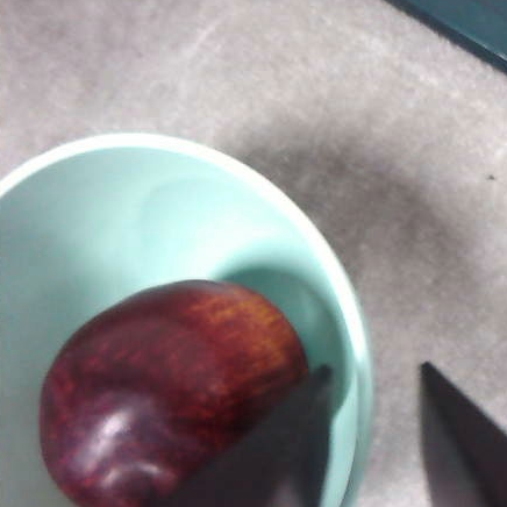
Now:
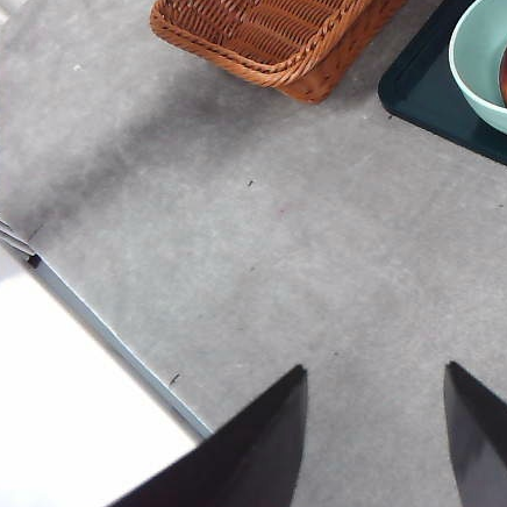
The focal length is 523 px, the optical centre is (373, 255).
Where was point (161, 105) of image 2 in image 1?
out of view
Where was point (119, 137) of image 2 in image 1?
out of view
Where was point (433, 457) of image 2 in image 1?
out of view
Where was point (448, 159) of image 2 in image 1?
[379, 53]
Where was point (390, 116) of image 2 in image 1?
out of view
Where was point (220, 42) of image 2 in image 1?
out of view
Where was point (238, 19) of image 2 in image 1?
out of view
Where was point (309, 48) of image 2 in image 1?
out of view
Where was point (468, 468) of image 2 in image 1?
on the gripper
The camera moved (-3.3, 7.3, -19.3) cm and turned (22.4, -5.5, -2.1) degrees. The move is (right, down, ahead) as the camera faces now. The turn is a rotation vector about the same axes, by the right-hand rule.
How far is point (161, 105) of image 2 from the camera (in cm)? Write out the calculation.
Same point in image 1: out of view, so can't triangulate
Depth by eye ≈ 49.6 cm
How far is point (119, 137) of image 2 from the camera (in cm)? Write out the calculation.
Same point in image 1: out of view, so can't triangulate
Depth by eye ≈ 49.3 cm
